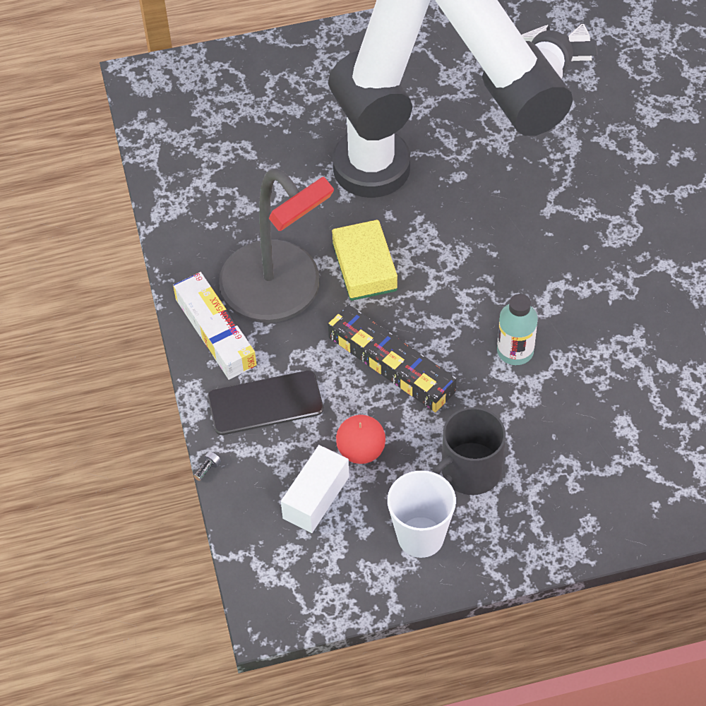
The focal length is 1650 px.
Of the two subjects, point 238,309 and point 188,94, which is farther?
point 188,94

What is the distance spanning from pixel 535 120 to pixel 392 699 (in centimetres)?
116.4

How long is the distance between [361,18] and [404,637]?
1.122 metres

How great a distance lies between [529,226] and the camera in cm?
252.7

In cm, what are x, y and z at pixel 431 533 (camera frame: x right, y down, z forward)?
(10.2, 23.3, 213.5)

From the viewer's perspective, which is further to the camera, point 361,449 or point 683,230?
point 683,230

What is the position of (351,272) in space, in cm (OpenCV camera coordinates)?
(-0.2, -11.9, 243.8)

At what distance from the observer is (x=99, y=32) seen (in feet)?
12.965

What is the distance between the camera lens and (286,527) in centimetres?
224.2

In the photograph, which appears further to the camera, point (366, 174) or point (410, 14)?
point (366, 174)

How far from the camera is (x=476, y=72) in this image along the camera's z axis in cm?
271.2

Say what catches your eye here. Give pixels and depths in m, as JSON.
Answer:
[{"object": "cup", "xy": [421, 510], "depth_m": 2.230}, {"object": "block", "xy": [315, 488], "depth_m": 2.217}]

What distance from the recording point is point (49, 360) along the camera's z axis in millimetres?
3416

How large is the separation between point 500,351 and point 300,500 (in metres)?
0.386

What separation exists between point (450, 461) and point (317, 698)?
934mm

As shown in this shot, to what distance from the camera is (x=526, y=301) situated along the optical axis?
2302mm

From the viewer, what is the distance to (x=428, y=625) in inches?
85.82

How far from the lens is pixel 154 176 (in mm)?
2602
